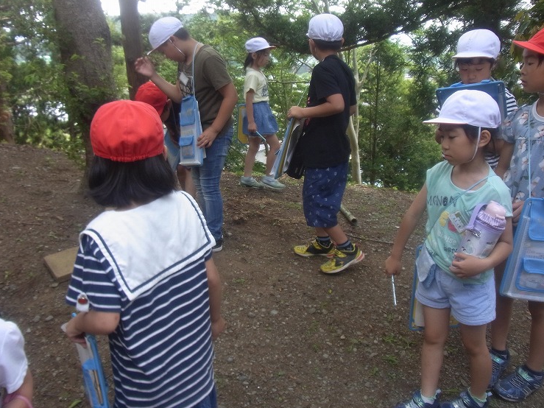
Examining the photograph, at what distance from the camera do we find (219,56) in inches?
123

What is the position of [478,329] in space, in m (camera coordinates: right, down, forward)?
(0.90, 0.55, 1.93)

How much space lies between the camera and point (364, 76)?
18.0 meters

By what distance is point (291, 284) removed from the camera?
326cm

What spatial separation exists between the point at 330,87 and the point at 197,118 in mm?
951

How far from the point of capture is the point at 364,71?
19.2 m

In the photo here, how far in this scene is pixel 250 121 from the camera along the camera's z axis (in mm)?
4816

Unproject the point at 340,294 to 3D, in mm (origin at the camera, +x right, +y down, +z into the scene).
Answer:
(485, 643, 3161)

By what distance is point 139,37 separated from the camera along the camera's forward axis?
5.07m

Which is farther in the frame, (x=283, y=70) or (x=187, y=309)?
(x=283, y=70)

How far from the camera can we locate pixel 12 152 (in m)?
5.06

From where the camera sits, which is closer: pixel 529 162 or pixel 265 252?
pixel 529 162

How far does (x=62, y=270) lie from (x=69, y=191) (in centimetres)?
134

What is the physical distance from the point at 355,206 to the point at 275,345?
107 inches

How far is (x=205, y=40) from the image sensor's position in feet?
37.9

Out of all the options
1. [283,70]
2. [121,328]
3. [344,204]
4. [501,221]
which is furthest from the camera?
[283,70]

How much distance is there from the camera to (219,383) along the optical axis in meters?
2.39

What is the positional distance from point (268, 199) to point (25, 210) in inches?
93.6

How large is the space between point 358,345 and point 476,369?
2.60ft

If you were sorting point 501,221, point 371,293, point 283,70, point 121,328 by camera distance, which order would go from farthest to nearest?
point 283,70 → point 371,293 → point 501,221 → point 121,328

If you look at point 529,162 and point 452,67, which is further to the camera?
point 452,67

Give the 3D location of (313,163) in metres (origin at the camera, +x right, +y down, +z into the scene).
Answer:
(0.30, -0.29, 3.14)

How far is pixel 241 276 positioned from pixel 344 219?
1687 mm
